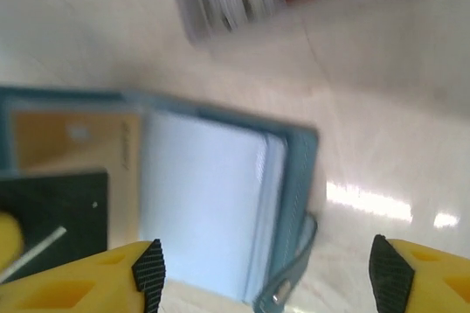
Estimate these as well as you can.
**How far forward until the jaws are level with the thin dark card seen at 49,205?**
32mm from the fingertips.

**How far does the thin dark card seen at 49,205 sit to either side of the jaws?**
Best guess: 80mm left.

